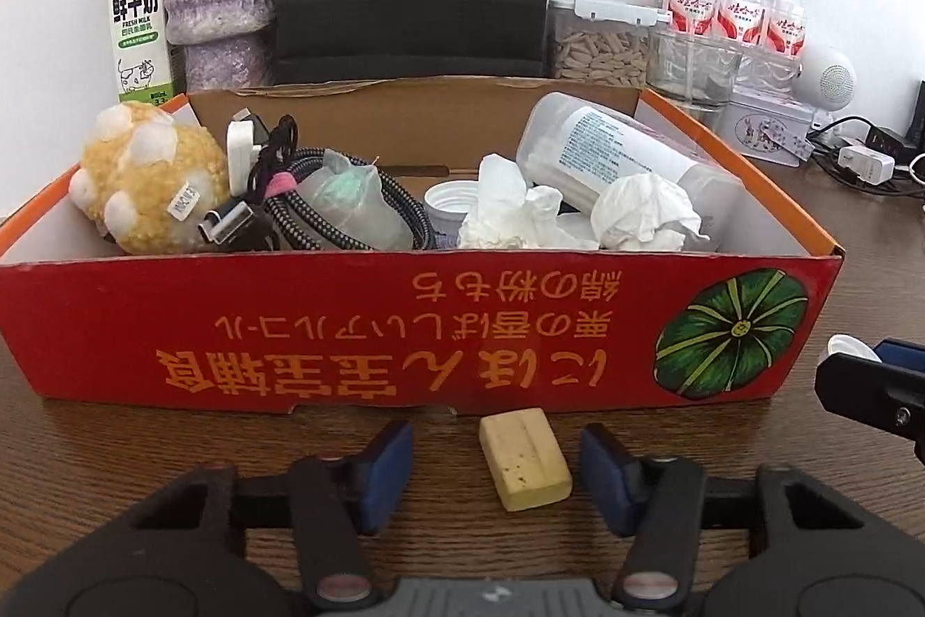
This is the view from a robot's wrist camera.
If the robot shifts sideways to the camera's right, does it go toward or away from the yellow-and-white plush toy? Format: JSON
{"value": "away from"}
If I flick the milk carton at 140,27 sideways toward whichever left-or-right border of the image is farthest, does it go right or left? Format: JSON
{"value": "right"}
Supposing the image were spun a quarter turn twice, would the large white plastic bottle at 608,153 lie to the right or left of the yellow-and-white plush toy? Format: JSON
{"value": "left"}
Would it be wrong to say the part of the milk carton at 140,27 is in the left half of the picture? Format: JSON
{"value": "no"}
